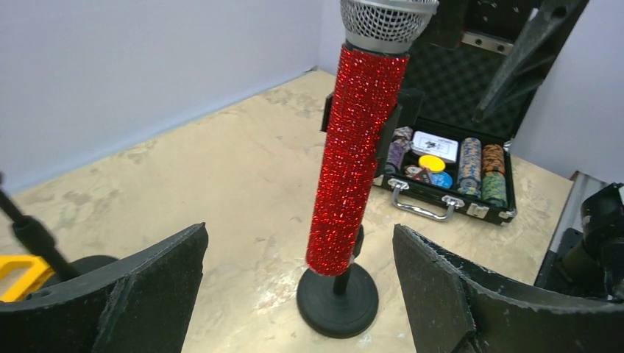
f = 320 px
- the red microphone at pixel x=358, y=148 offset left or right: right 3 cm
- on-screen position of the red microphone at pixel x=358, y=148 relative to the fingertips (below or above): above
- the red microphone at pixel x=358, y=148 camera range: 20 cm
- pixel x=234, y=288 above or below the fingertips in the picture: below
